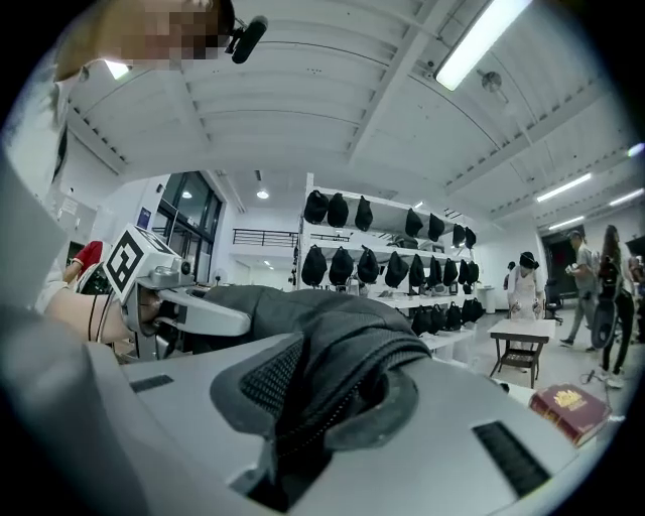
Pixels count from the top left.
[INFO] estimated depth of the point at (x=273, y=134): 1.51 m.
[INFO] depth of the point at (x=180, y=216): 3.31 m.
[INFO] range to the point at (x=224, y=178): 4.47 m.
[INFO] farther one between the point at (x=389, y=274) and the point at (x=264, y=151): The point at (x=264, y=151).
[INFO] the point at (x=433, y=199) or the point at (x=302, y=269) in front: The point at (x=302, y=269).
